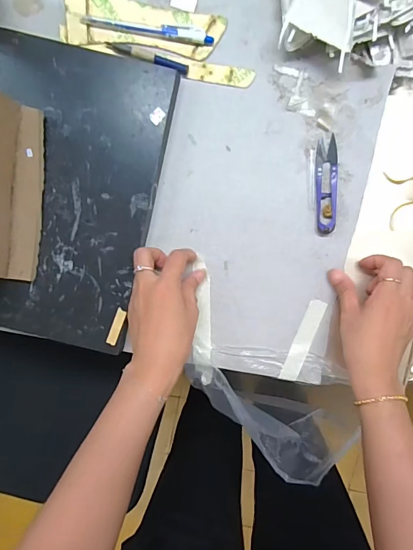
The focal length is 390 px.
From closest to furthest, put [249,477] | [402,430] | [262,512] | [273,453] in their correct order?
1. [402,430]
2. [273,453]
3. [262,512]
4. [249,477]

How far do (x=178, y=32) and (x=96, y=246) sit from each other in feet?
0.770

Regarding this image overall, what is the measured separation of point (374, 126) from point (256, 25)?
6.26 inches

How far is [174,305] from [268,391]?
0.801m

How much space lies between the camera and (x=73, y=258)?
0.424 metres

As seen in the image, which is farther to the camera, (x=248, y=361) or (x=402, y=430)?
(x=248, y=361)

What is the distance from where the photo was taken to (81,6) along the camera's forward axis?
0.422 m

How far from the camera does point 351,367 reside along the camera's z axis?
0.373m

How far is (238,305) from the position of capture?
440 millimetres

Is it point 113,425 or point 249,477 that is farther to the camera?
point 249,477

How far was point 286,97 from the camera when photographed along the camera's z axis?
1.366ft

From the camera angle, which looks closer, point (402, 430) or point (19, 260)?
point (402, 430)

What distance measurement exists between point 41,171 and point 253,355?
300 millimetres

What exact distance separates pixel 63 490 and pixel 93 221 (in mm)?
257

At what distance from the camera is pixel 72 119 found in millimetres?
415

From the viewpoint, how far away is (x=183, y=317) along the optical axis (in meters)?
0.378

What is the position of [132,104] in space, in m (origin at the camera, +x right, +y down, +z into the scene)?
(-0.075, -0.172, 0.410)

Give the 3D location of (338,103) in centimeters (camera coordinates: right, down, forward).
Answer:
(13.6, -17.6, 40.9)

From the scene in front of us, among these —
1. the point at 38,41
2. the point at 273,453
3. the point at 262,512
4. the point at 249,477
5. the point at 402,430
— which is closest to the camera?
the point at 402,430

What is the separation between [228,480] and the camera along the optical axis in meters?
0.740

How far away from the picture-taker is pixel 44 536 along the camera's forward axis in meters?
0.283

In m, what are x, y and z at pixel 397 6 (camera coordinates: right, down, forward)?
(0.173, -0.242, 0.365)

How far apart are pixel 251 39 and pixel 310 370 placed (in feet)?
1.179
